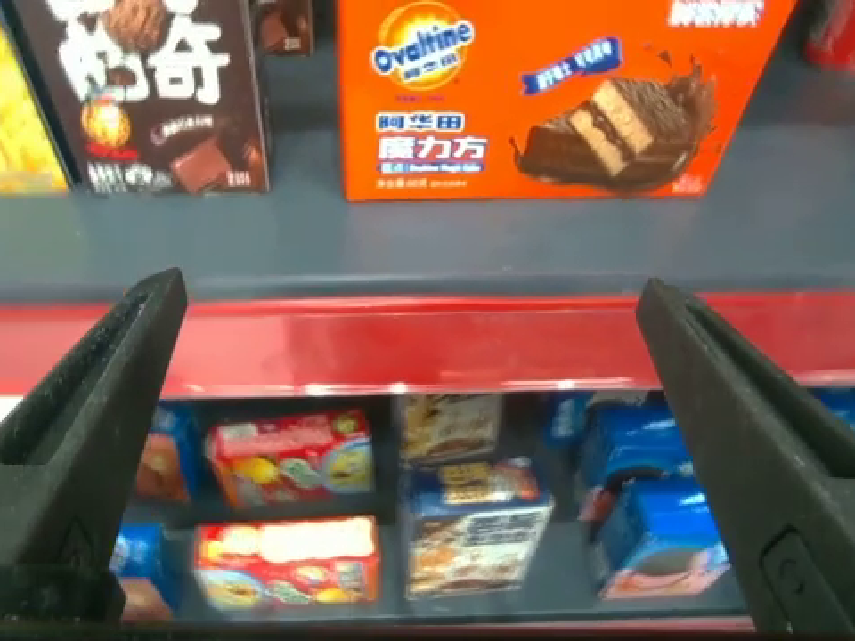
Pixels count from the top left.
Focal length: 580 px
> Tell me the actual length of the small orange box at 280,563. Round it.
15 cm.
